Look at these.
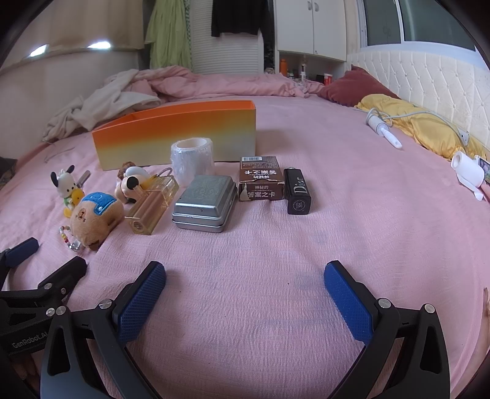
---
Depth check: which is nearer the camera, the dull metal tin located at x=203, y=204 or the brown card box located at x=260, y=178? the dull metal tin
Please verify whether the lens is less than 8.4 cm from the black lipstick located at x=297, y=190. no
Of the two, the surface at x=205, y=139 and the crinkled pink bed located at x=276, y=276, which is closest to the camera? the crinkled pink bed located at x=276, y=276
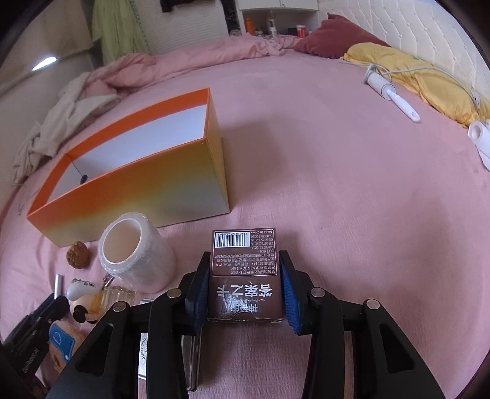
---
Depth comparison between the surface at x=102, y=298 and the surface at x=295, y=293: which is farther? the surface at x=102, y=298
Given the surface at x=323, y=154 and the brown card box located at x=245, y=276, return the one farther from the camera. the surface at x=323, y=154
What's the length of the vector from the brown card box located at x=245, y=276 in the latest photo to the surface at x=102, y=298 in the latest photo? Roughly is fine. roughly 10 cm
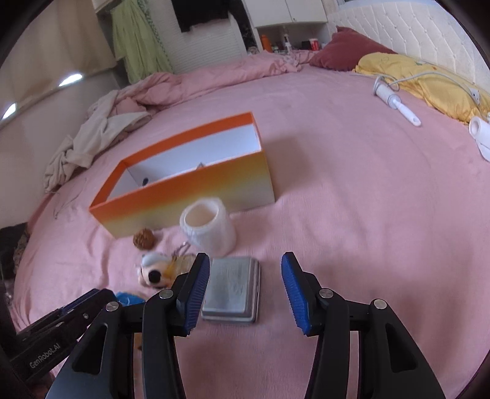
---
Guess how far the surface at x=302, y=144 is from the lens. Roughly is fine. roughly 26 cm
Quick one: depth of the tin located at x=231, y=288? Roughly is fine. roughly 13 cm
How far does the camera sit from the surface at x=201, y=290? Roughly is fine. roughly 9 cm
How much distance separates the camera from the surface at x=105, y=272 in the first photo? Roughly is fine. roughly 10 cm
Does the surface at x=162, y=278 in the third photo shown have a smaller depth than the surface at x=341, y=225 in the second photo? no
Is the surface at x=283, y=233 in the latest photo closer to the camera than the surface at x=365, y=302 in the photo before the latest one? no
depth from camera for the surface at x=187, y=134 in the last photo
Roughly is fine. roughly 26 cm
